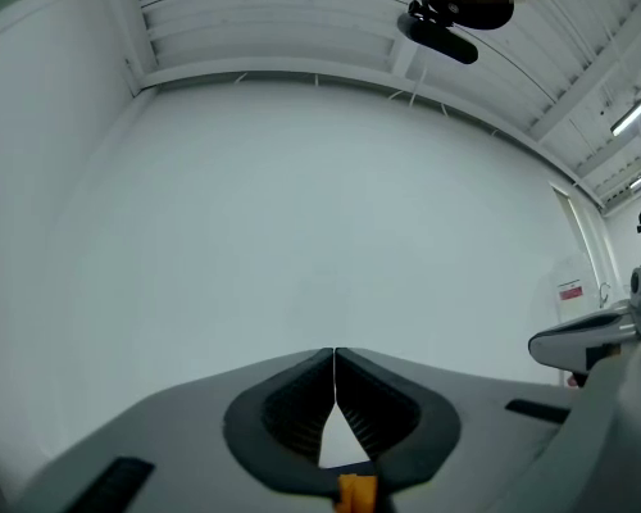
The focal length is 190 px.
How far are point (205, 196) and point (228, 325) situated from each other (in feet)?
1.697

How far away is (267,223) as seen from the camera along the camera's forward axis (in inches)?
27.92

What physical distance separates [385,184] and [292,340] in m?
0.777

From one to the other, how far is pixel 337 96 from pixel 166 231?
130.4 centimetres

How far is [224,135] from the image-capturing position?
0.856 m

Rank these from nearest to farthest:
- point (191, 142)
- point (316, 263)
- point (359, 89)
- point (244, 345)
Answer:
point (244, 345)
point (316, 263)
point (191, 142)
point (359, 89)

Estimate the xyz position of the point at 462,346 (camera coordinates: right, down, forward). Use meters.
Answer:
(0.545, 0.355, 0.599)

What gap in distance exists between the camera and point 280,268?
2.147 ft

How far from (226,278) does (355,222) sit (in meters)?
0.524

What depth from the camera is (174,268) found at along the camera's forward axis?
0.607m

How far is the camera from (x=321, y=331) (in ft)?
1.949

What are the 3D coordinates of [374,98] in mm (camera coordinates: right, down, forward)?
(385, -1174, 1152)

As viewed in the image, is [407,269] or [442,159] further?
[442,159]

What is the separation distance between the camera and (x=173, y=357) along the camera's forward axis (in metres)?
0.508

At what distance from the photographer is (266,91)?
104.0 cm

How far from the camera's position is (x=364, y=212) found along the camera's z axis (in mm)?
779

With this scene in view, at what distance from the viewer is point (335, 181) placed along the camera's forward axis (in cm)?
81.9

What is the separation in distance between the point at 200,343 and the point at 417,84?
1.935 metres

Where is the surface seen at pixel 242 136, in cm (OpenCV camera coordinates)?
(-40.2, -61.0, 86.4)

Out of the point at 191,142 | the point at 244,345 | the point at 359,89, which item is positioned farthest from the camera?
the point at 359,89

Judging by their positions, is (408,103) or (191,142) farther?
(408,103)

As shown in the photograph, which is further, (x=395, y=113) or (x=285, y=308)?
(x=395, y=113)

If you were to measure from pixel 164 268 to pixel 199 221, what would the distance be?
21.8cm
